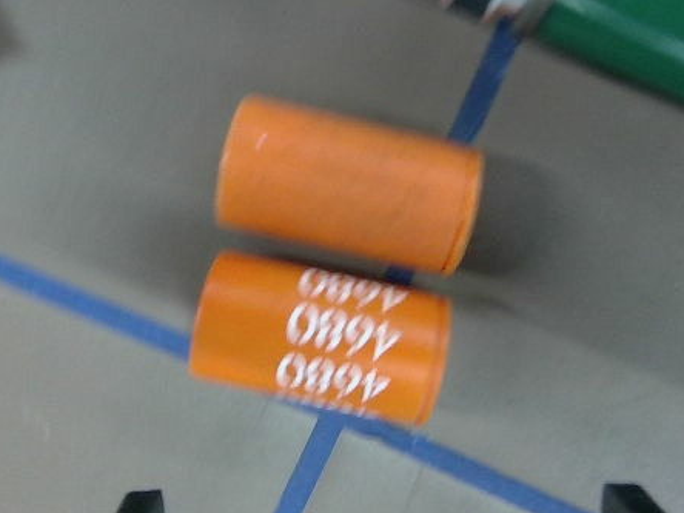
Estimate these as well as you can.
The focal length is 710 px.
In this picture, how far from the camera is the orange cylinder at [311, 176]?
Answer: 225mm.
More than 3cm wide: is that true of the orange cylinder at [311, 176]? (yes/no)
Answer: Yes.
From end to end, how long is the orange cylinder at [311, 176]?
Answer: 82mm.
